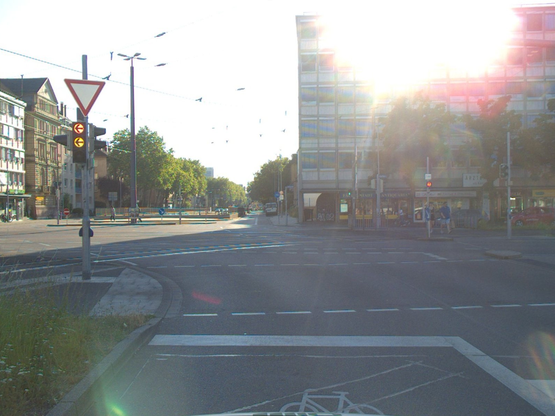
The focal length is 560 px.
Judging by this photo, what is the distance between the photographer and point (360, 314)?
818 cm

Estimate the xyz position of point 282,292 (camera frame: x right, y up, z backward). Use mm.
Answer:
(90, -1453, -10103)

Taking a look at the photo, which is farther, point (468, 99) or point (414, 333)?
point (468, 99)

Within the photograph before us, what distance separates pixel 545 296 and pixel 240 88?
1200 centimetres

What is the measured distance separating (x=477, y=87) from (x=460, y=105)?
7.29 feet

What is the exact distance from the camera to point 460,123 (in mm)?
54476

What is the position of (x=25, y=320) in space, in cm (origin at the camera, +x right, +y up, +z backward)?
(-227, -97, -501)

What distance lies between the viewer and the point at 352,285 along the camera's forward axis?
11.2 meters

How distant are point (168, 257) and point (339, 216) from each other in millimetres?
39282

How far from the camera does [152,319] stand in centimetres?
746

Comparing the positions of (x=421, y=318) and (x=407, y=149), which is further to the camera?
(x=407, y=149)

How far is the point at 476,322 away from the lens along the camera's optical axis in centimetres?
759

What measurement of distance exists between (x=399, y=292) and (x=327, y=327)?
359 cm

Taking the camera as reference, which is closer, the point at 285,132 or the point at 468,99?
the point at 285,132

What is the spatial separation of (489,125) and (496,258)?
118 feet

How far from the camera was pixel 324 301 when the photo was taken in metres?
9.32

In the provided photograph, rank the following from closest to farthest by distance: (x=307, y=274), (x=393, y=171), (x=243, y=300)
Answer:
(x=243, y=300)
(x=307, y=274)
(x=393, y=171)

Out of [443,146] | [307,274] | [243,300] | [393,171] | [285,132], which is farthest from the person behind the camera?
[393,171]

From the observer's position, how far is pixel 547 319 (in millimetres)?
7785

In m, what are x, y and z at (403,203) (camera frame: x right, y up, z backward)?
(12.72, 0.41, -56.66)

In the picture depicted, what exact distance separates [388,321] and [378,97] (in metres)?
49.4

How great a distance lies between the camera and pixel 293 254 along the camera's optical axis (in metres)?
18.0

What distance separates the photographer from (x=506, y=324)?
24.7 feet
